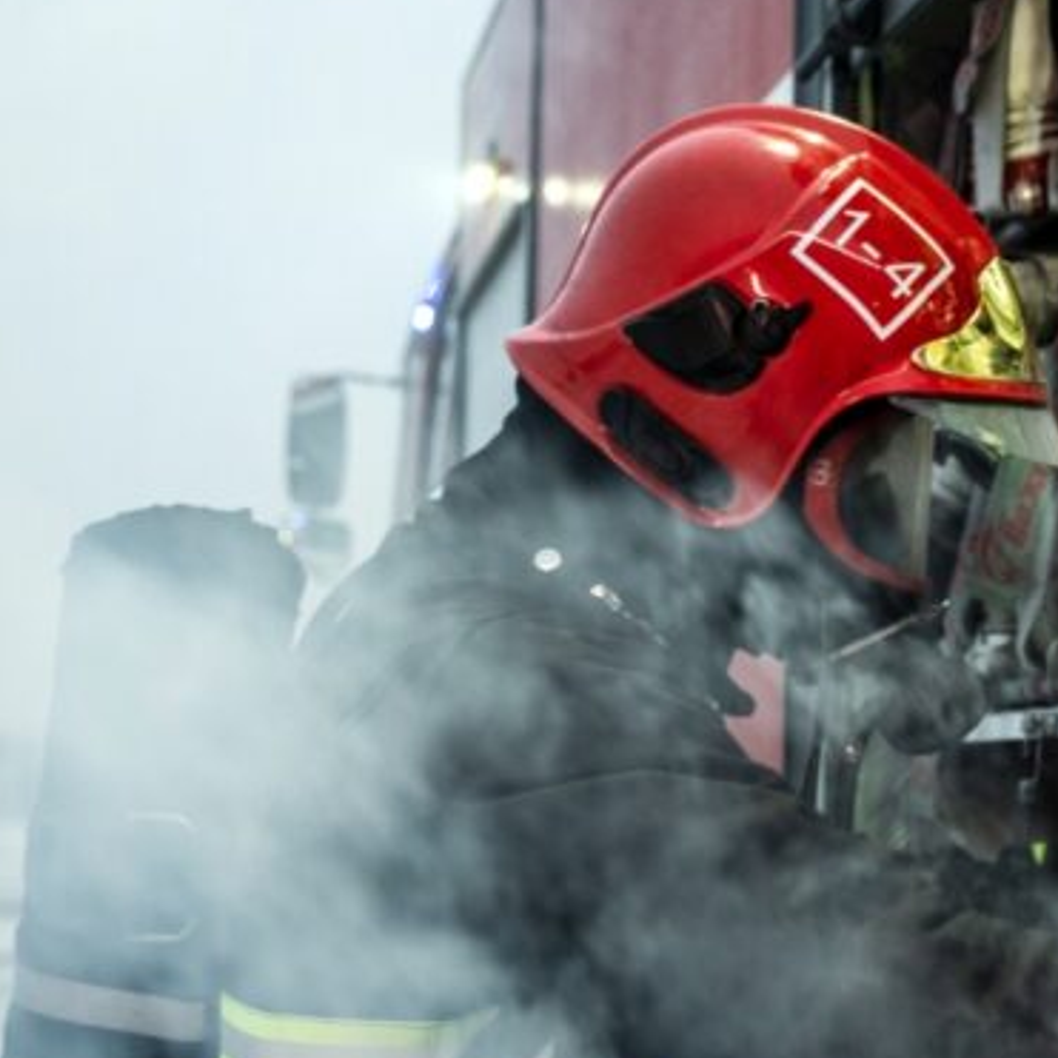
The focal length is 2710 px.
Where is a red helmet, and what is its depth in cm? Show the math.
Pixel: (771, 306)
Endpoints: (509, 340), (1010, 278)
Apparent span = sqrt((1010 - 509)^2 + (340 - 278)^2) = 505 px
Actual span ≈ 32.5 cm
Distance from the camera = focal length * actual span / apparent span = 2710 * 32.5 / 505 = 174.4 cm
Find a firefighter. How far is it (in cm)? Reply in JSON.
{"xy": [682, 868], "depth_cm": 143.3}
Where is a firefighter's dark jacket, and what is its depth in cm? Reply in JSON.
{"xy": [714, 879], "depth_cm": 143.3}
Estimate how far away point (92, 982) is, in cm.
155.4
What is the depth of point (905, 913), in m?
1.440
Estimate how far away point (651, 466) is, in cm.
172.1
